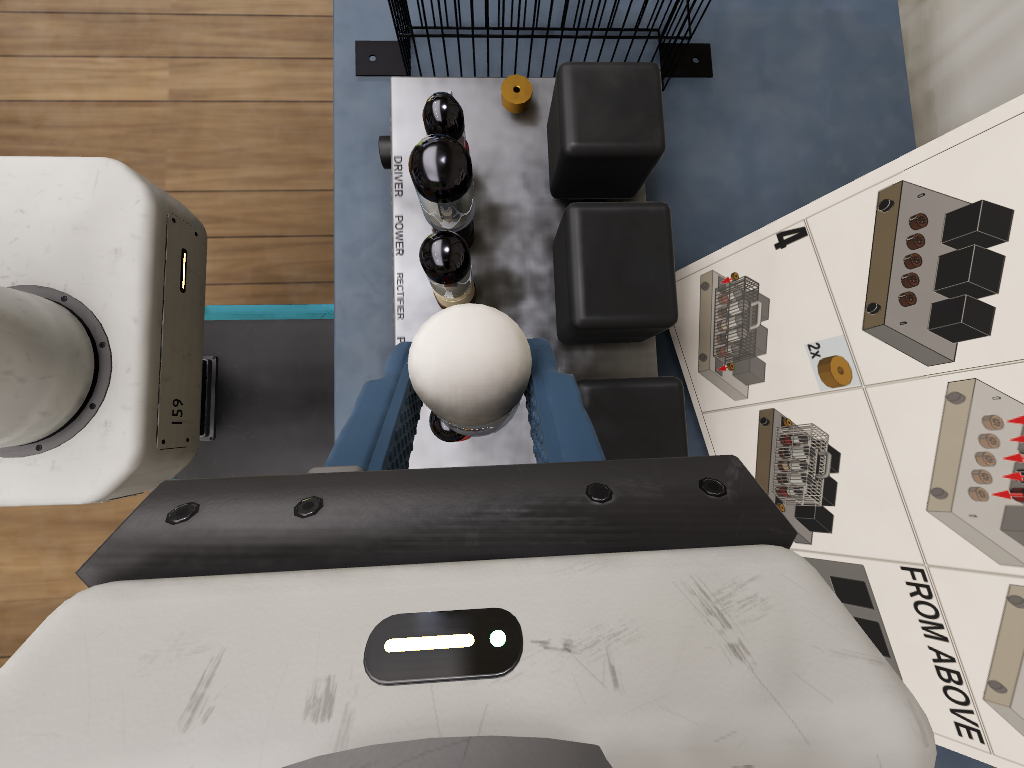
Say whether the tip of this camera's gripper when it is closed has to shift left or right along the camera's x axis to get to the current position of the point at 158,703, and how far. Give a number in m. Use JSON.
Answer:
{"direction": "left", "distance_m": 0.024}

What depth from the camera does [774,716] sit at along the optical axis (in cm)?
4.3

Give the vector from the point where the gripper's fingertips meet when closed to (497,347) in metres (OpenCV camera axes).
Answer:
(0.011, -0.002, -0.042)

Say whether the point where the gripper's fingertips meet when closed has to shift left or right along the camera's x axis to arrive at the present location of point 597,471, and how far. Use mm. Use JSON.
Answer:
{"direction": "right", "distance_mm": 32}

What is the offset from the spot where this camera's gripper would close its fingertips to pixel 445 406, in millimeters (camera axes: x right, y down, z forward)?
(-5, 16, -40)

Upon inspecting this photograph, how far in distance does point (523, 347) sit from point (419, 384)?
3.5cm

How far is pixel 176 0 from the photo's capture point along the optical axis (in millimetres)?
1215

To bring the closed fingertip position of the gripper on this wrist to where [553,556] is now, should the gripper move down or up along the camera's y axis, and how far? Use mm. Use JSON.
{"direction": "down", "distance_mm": 36}

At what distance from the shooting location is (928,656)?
29.9 cm

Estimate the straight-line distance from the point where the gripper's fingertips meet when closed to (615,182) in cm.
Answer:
25.3

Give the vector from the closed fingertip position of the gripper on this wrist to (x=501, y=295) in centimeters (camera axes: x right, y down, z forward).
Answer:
(0.6, -6.8, 18.9)

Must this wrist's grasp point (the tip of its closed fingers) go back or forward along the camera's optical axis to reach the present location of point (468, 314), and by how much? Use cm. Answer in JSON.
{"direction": "back", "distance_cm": 3.8}

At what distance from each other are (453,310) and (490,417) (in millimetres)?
35

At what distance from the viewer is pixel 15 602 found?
41.65 inches

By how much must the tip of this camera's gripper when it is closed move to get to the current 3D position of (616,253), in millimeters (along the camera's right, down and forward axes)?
(90, -84, 124)

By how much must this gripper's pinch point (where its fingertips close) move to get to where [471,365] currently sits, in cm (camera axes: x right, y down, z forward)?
(0.3, 0.4, -4.5)

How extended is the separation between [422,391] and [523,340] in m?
0.036

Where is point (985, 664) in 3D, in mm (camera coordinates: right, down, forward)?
(324, 192, 275)

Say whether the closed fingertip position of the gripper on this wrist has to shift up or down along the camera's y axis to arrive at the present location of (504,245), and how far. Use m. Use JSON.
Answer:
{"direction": "up", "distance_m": 0.114}

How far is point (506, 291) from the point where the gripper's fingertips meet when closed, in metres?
0.203
